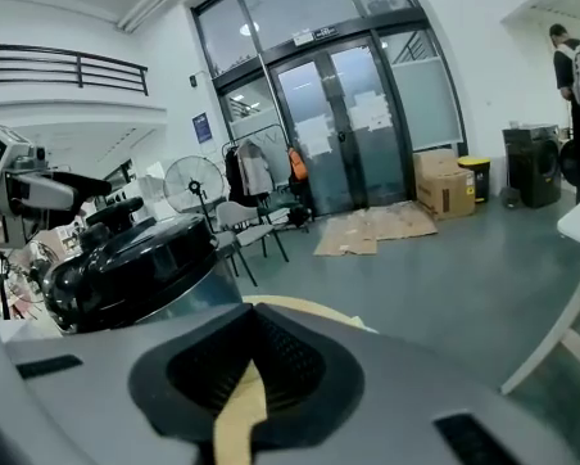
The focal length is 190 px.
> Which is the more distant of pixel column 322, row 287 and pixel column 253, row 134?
pixel column 253, row 134
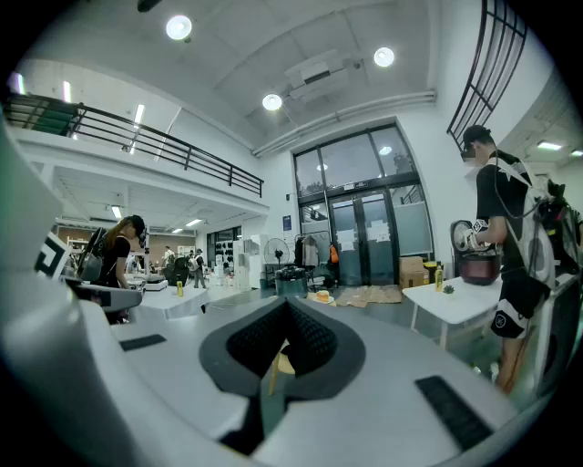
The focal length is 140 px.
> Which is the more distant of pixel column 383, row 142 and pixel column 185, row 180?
pixel column 383, row 142
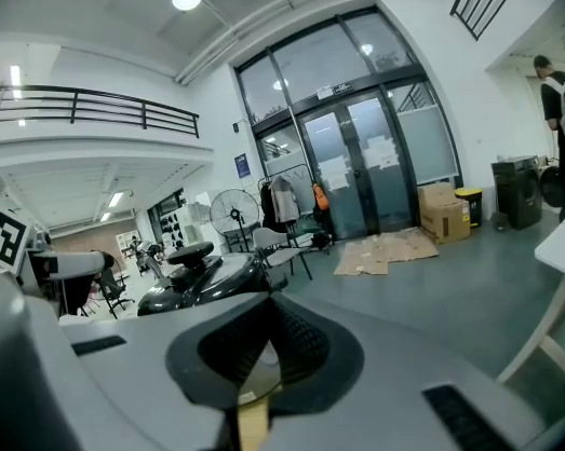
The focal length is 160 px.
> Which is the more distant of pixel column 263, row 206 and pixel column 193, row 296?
pixel column 263, row 206
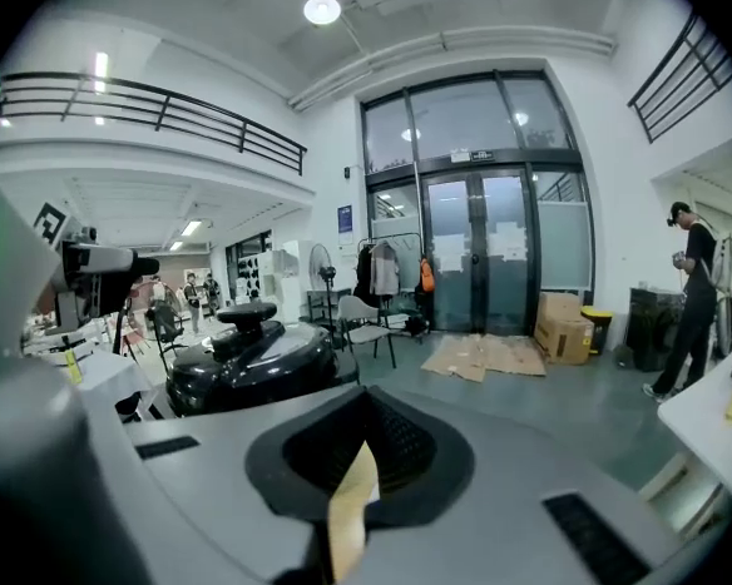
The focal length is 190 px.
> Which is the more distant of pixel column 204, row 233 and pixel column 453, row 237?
pixel column 204, row 233
